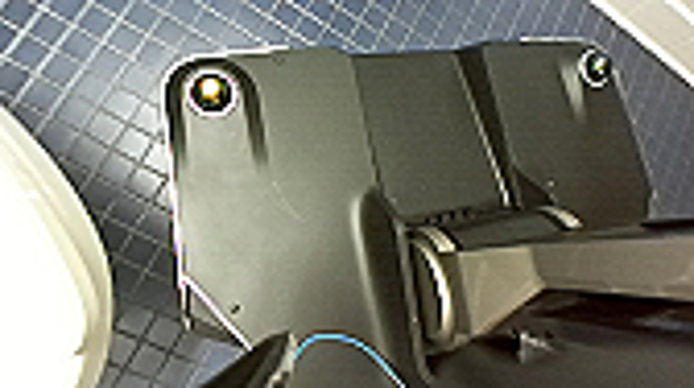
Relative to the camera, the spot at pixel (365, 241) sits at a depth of 16.2 in.
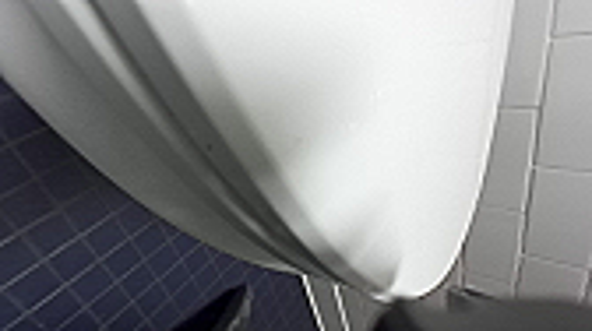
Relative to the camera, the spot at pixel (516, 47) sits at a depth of 14.7 in.
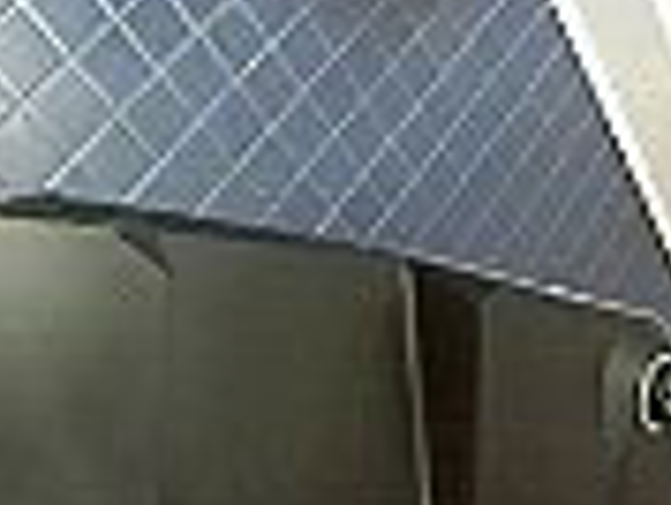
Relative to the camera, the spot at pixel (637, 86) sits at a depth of 36.4 in.
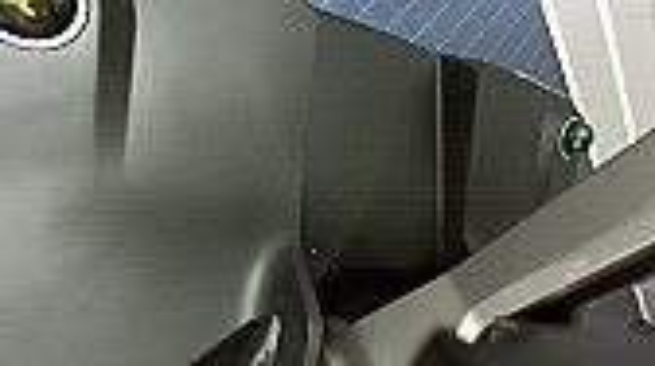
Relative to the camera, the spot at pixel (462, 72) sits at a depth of 14.8 in.
